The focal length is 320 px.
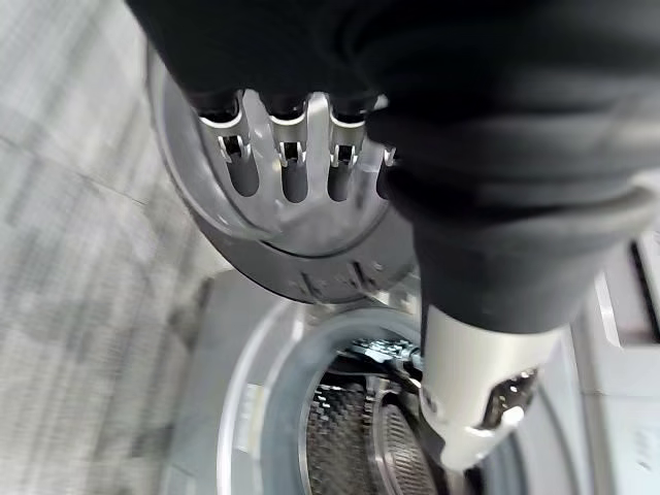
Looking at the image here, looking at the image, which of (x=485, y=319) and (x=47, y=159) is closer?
(x=485, y=319)

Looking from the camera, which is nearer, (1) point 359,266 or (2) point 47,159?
(1) point 359,266

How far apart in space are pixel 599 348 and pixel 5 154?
0.79 metres

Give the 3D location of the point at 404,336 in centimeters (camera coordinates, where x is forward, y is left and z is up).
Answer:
(38.4, -8.1, -8.5)

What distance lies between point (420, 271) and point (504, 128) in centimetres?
3.7

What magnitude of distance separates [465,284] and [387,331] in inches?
13.89

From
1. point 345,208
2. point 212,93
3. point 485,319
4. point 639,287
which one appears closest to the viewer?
point 485,319

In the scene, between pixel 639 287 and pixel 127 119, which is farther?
pixel 127 119

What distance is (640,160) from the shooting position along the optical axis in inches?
1.71

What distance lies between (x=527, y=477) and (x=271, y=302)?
1.264 feet

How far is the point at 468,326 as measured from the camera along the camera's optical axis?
6.7cm

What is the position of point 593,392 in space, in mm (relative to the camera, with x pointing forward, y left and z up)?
(246, -197, -97)

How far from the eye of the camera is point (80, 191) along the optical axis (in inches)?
22.03

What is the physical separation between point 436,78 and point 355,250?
12.97 inches

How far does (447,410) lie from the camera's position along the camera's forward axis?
8.6cm

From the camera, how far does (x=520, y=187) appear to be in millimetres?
47

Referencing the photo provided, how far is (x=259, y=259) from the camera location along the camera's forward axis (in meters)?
0.47

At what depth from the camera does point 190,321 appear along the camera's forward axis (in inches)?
26.75

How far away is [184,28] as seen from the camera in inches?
2.50

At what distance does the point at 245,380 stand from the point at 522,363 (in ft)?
1.64

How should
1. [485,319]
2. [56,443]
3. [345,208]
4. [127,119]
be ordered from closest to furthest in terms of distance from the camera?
[485,319] → [345,208] → [56,443] → [127,119]

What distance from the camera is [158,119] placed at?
0.39 meters

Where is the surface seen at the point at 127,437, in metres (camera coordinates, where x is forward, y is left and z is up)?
(0.560, 0.365, -0.301)
